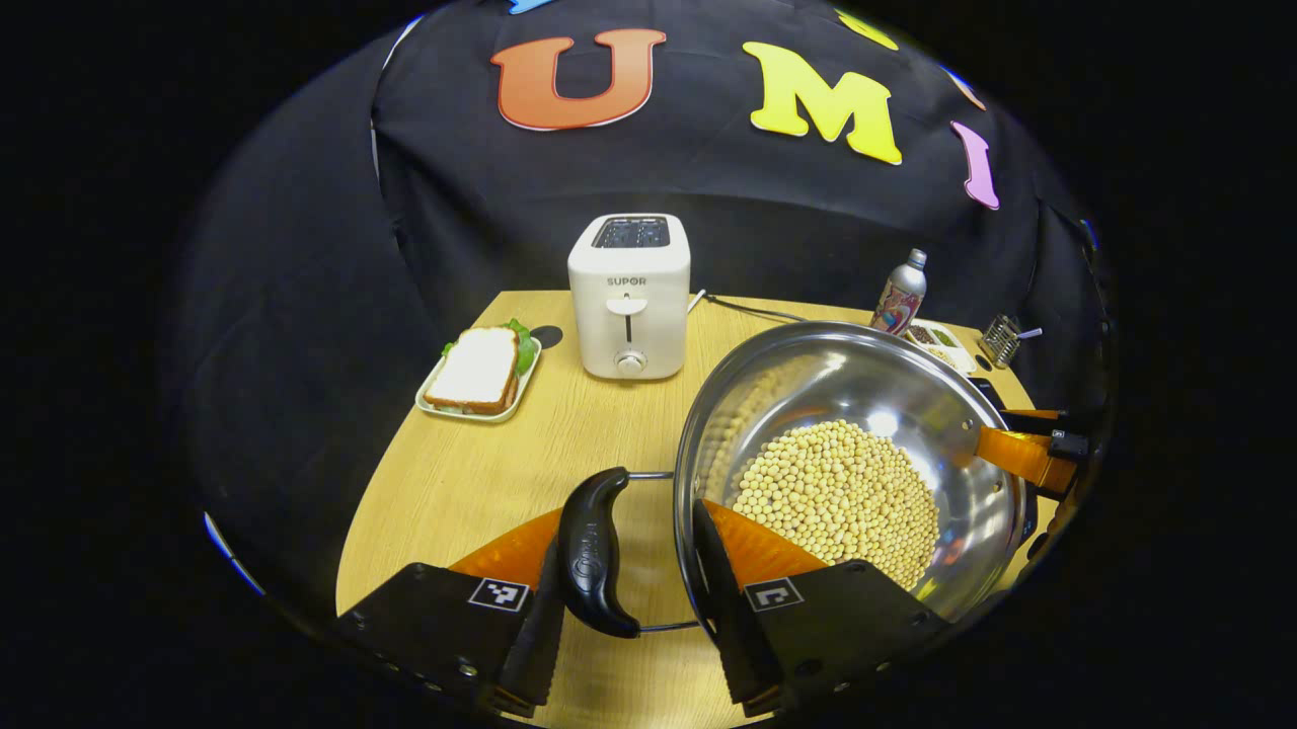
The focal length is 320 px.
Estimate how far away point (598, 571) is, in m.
0.09
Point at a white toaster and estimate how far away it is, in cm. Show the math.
Position in the image: (628, 261)
Endpoints: (573, 296), (688, 296)
Size in pixels = 688 − 573 = 115 px
True size ≈ 11.1 cm
Depth = focal length × true size ÷ size in pixels = 320 × 11.1 ÷ 115 = 30.9 cm
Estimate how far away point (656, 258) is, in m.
0.29
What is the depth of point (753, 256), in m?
0.57
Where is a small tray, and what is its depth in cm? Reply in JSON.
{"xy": [421, 403], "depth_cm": 30.9}
